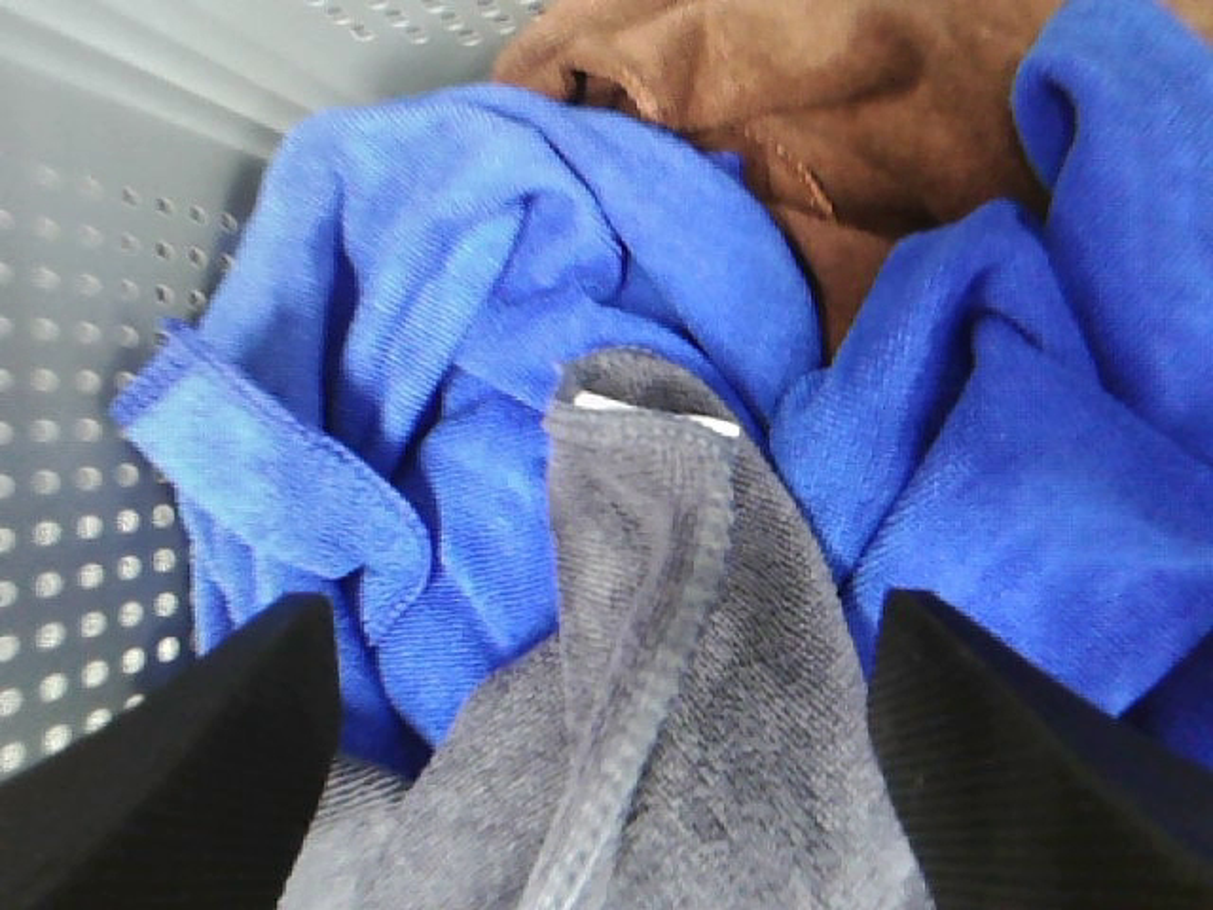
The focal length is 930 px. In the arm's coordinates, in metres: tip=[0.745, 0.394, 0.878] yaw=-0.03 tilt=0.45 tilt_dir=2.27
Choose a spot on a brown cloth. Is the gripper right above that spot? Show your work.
Brown cloth: at (834, 97)
Where the gripper would land: (632, 631)
Gap right in the image: about 0.021 m
Gap up in the image: about 0.103 m
Image right, in the arm's axes = (cos(yaw), sin(yaw)) = (cos(-0.03), sin(-0.03)) = (1.000, -0.030)
Image up, in the arm's axes = (-sin(yaw), cos(yaw)) = (0.030, 1.000)
Move = gap right * image right + gap up * image up = 0.021 * (1.000, -0.030) + 0.103 * (0.030, 1.000) = (0.024, 0.102) m
New position = tip + move = (0.745, 0.394) + (0.024, 0.102) = (0.769, 0.496) m
Length of the move = sqrt(0.024^2 + 0.102^2) = 0.105 m
Lined up (within 0.02 m)? 0.105 >= 0.02, so no
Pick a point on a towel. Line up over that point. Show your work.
Towel: at (664, 647)
Where the gripper would land: (632, 631)
Gap right in the image: about 0.005 m
Gap up in the image: about -0.001 m
Image right, in the arm's axes = (cos(yaw), sin(yaw)) = (cos(-0.03), sin(-0.03)) = (1.000, -0.030)
Image up, in the arm's axes = (-sin(yaw), cos(yaw)) = (0.030, 1.000)
Move = gap right * image right + gap up * image up = 0.005 * (1.000, -0.030) + (-0.001) * (0.030, 1.000) = (0.005, -0.001) m
New position = tip + move = (0.745, 0.394) + (0.005, -0.001) = (0.750, 0.393) m
Length of the move = sqrt(0.005^2 + (-0.001)^2) = 0.005 m
Lined up already (within 0.02 m)? 0.005 < 0.02, so yes
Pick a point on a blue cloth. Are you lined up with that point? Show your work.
Blue cloth: at (438, 287)
Where the gripper would land: (632, 631)
Gap right in the image: about -0.060 m
Gap up in the image: about 0.056 m
Image right, in the arm's axes = (cos(yaw), sin(yaw)) = (cos(-0.03), sin(-0.03)) = (1.000, -0.030)
Image up, in the arm's axes = (-sin(yaw), cos(yaw)) = (0.030, 1.000)
Move = gap right * image right + gap up * image up = -0.060 * (1.000, -0.030) + 0.056 * (0.030, 1.000) = (-0.058, 0.058) m
New position = tip + move = (0.745, 0.394) + (-0.058, 0.058) = (0.687, 0.452) m
Length of the move = sqrt((-0.058)^2 + 0.058^2) = 0.082 m
Lined up (within 0.02 m)? 0.082 >= 0.02, so no
